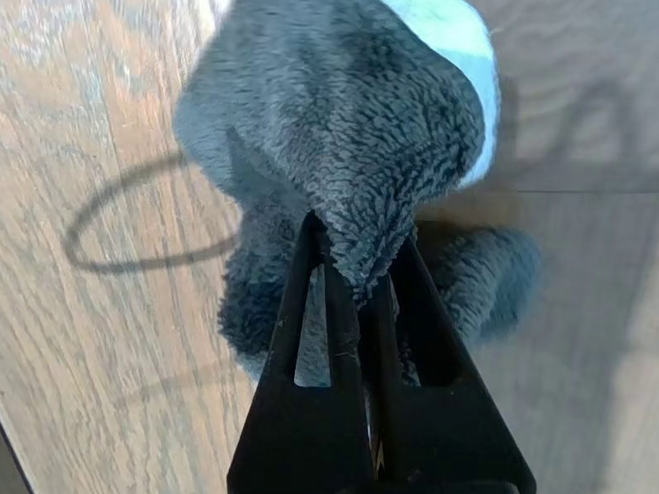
Where along the depth axis is the spot at x=528, y=265, counting from the camera? [cm] Leave out the unit. Answer: 22
what depth is the spot at x=601, y=234 at
[cm] Leave out the unit. Answer: 22
What's the extra depth of the spot at x=207, y=452 beyond the spot at x=103, y=39? [cm] Leave out the unit. Answer: 11
If you stretched a string from the spot at x=611, y=142 straight to the spot at x=24, y=153, how long would it be? [cm] Leave out the unit. Answer: 23
Quick one: depth of the spot at x=24, y=153? [cm] Leave out the unit. Answer: 23
What distance separates the spot at x=611, y=142 from the camera? [cm] Leave out the unit. Answer: 20
How much is the distance from the spot at x=593, y=137 to the spot at x=103, y=39? [cm] Leave out the unit. Answer: 18
